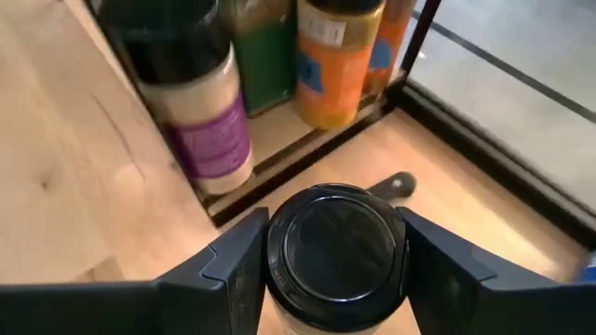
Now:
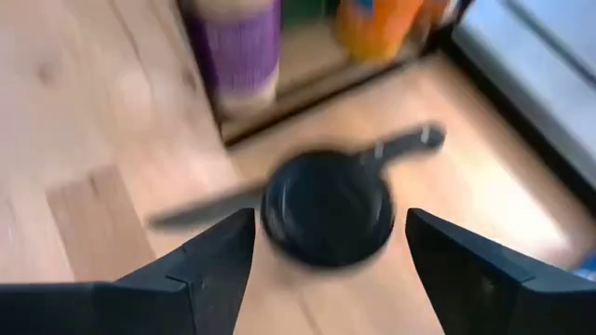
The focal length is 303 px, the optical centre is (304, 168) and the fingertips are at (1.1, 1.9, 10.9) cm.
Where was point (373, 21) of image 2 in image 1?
[327, 98]
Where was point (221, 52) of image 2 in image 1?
[197, 146]
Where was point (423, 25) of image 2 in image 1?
[375, 89]
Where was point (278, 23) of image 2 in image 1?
[244, 115]
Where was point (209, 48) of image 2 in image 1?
[185, 146]
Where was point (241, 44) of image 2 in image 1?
[213, 138]
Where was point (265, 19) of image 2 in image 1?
[232, 114]
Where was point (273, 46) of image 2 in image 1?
[243, 133]
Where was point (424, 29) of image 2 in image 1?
[376, 92]
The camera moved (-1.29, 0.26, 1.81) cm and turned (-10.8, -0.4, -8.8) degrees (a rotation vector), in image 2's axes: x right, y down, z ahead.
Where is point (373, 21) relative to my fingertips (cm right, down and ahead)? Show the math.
In image 1: (327, 98)
Lens distortion: small
Without the rotation = (327, 98) rotated by (10.8, 0.4, 8.8) degrees = (346, 39)
Shift in x = 346 − 373 = -27 px
Pixels from centre = 346 − 304 = 42 px
Depth = (focal length × move right − pixels from centre × move ahead) ÷ shift = (303 × (-1.29) − 42 × 1.81) ÷ (-27) = (-390.87 − 76.02) ÷ (-27) = -466.89 ÷ (-27) = 17.3 cm
Right of the camera = (x − centre x) × depth ÷ focal length = (373 − 304) × 17.3 ÷ 303 = 3.9 cm
Down from the camera = (y − centre y) × depth ÷ focal length = (21 − 168) × 17.3 ÷ 303 = -8.4 cm
Offset = (right, down, depth) − fingertips = (3.9, -8.4, 17.3) − (1.1, 1.9, 10.9) = (2.8, -10.3, 6.4) cm
Is that point where the fingertips would close? no
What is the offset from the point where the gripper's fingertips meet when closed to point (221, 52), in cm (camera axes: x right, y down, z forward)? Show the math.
In image 1: (197, 146)
Lens distortion: small
Without the rotation = (197, 146) rotated by (10.8, 0.4, 8.8) degrees = (205, 71)
Shift in y = 71 − 52 = 19 px
Pixels from centre = 71 − 168 = -97 px
Depth = (focal length × move down − pixels from centre × move ahead) ÷ shift = (303 × 0.26 − (-97) × 1.81) ÷ 19 = (78.78 − (-175.57)) ÷ 19 = 254.35 ÷ 19 = 13.4 cm
Right of the camera = (x − centre x) × depth ÷ focal length = (221 − 304) × 13.4 ÷ 303 = -3.7 cm
Down from the camera = (y − centre y) × depth ÷ focal length = (52 − 168) × 13.4 ÷ 303 = -5.1 cm
Offset = (right, down, depth) − fingertips = (-3.7, -5.1, 13.4) − (1.1, 1.9, 10.9) = (-4.8, -7.0, 2.5) cm
Is that point where the fingertips would close? no
